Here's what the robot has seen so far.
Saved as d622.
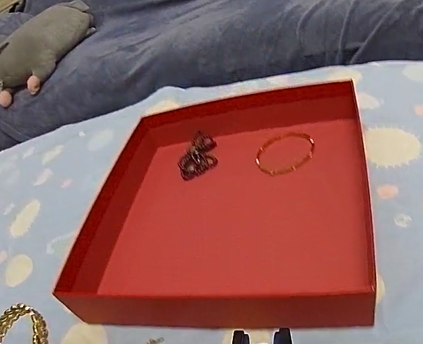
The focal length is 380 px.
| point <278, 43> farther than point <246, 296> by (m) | 0.660 |
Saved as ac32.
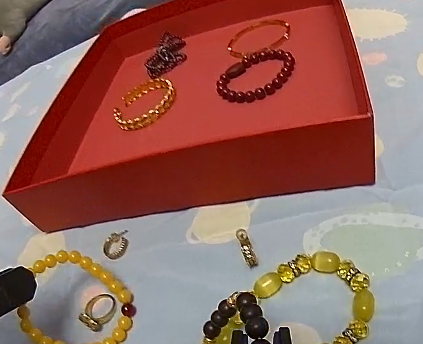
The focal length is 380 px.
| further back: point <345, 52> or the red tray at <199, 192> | point <345, 52> |
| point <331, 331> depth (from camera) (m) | 0.154 |
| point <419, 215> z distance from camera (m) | 0.174 |
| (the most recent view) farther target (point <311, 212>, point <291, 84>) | point <291, 84> |
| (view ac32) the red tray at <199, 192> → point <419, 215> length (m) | 0.121 |
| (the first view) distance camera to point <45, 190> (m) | 0.512 |
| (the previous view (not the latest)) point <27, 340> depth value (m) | 0.320 |
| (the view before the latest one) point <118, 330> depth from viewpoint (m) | 0.293 |
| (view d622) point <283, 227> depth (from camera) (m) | 0.313 |
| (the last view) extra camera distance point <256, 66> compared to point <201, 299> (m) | 0.124 |
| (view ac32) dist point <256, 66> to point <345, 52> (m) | 0.074 |
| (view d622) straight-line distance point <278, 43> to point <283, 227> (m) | 0.675 |
